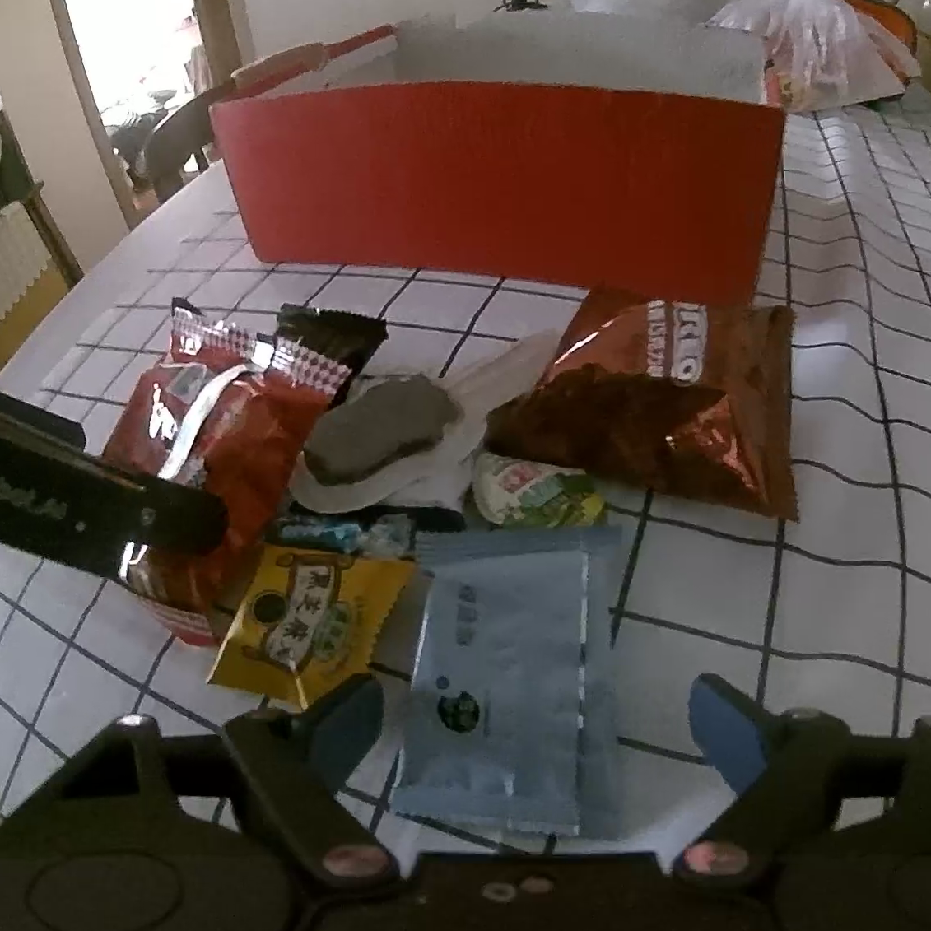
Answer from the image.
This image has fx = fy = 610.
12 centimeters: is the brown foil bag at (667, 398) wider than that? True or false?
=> false
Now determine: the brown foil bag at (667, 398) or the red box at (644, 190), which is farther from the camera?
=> red box
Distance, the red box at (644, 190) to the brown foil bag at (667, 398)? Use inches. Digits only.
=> 4.3
